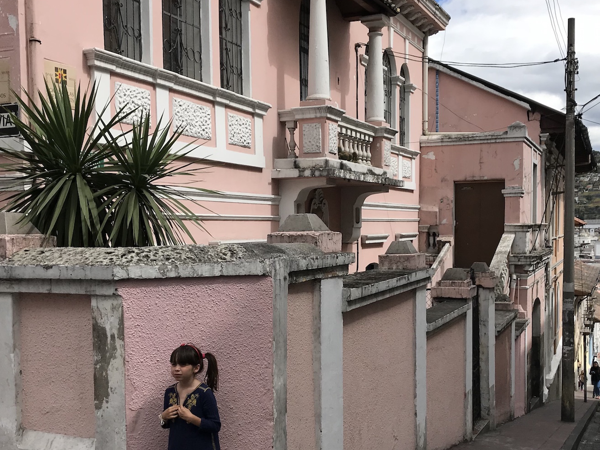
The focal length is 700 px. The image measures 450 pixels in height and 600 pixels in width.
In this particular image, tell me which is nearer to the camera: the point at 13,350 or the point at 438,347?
the point at 13,350

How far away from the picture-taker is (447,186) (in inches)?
699

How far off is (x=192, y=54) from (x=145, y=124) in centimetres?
321

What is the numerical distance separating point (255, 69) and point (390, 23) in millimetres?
6279

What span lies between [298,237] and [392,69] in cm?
1215

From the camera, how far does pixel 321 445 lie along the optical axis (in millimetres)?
5312

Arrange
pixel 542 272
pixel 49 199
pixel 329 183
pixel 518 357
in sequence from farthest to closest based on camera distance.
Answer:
1. pixel 542 272
2. pixel 518 357
3. pixel 329 183
4. pixel 49 199

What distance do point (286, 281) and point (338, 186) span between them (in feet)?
29.4

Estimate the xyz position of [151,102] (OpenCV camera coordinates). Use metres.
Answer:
(-1.77, -1.46, 8.62)

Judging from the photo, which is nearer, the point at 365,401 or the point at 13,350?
the point at 13,350

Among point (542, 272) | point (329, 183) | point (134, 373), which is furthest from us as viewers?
point (542, 272)

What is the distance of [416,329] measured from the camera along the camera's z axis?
758cm

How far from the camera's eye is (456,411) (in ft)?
31.0

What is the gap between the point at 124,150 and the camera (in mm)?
5815

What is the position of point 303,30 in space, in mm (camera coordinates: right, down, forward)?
(72, -3450, 12670)

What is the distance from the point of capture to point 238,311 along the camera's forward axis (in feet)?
15.1

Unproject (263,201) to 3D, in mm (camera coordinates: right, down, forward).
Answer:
(-563, -355, 11062)

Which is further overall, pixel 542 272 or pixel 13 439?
pixel 542 272

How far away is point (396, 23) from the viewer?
16.7 metres

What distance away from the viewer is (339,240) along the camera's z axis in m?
5.80

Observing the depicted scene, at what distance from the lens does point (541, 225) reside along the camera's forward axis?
18194 millimetres

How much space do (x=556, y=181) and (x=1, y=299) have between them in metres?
24.9

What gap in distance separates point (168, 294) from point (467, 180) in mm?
14286
